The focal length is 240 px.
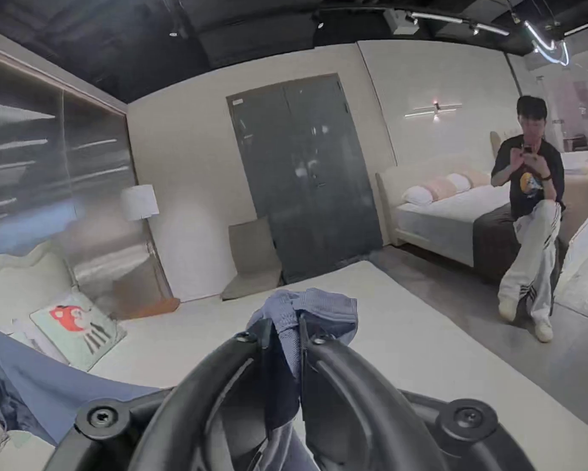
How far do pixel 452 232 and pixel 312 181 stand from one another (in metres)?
1.669

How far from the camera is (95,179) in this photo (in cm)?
177.5

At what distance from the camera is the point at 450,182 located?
2.384 m

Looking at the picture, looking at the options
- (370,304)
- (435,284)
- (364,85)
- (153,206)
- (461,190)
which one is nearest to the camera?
(370,304)

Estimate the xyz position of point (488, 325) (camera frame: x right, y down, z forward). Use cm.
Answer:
(115.1, 55.7, 107.4)

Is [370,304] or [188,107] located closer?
[370,304]

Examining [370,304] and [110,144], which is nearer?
[370,304]

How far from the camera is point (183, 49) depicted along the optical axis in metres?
2.343

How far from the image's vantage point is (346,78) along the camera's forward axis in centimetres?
261.2

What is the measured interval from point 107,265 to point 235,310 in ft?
4.866

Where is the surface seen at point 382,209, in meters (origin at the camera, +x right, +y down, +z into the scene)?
(1.123, -0.323, 2.916)

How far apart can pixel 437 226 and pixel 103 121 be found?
361.6 cm

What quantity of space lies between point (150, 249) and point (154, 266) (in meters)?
0.201

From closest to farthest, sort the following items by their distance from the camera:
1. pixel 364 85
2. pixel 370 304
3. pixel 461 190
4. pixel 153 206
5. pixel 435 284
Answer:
pixel 370 304 < pixel 435 284 < pixel 153 206 < pixel 461 190 < pixel 364 85

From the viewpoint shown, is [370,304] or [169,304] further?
[169,304]

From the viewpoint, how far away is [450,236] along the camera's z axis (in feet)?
5.654

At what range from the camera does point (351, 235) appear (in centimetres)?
296.7

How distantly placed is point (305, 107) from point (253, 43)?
1.009 m

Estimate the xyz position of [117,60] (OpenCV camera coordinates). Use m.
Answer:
(-2.606, -2.501, 2.250)

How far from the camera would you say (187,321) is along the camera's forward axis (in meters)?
1.153

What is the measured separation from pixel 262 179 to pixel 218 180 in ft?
1.703

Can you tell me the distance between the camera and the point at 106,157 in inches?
79.02

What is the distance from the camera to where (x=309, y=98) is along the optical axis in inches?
103.44
